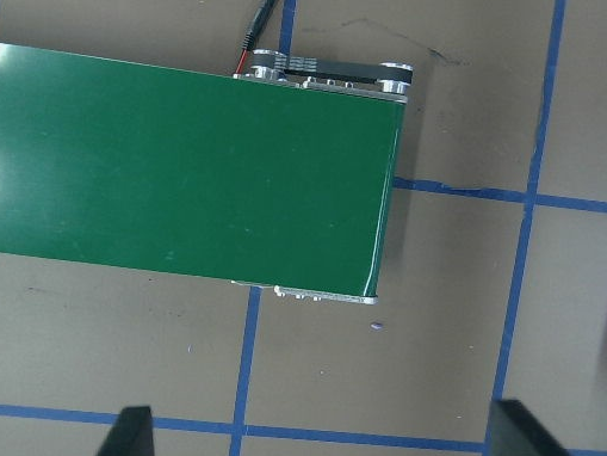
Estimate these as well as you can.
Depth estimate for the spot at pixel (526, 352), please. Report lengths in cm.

53.0 centimeters

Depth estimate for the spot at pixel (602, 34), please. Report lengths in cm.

49.8 centimeters

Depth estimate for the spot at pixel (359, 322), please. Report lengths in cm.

50.6 centimeters

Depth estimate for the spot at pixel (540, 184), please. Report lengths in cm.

51.0 centimeters

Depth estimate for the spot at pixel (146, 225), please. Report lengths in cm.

40.3 centimeters

